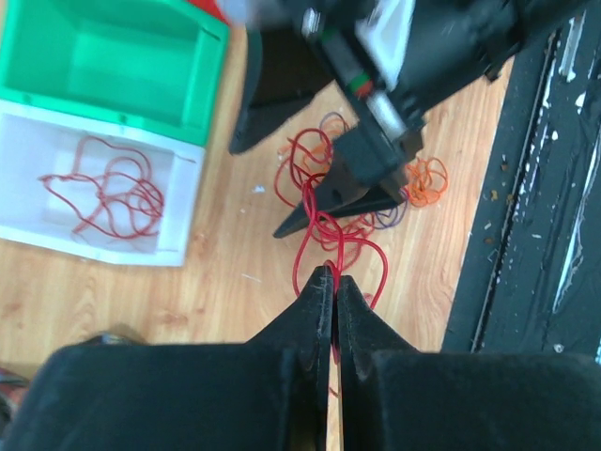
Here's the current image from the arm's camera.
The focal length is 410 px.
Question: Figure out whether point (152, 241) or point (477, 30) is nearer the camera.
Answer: Point (477, 30).

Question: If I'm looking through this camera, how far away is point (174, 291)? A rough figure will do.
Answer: Around 18 inches.

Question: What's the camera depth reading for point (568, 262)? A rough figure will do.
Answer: Around 15 inches.

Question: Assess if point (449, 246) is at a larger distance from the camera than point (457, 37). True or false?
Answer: True.

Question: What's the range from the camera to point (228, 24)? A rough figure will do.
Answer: Around 17 inches.

